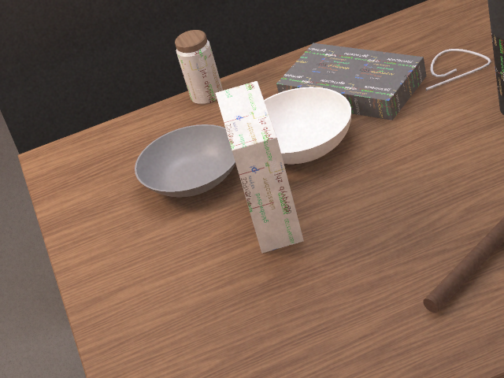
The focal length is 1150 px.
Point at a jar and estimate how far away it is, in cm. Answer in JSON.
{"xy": [198, 66], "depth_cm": 207.7}
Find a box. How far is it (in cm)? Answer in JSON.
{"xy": [260, 166], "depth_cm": 166.9}
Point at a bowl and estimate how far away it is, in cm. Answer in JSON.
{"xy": [186, 161], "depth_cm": 199.4}
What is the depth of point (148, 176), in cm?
195.0
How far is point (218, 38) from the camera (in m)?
2.440
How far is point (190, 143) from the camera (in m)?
2.001
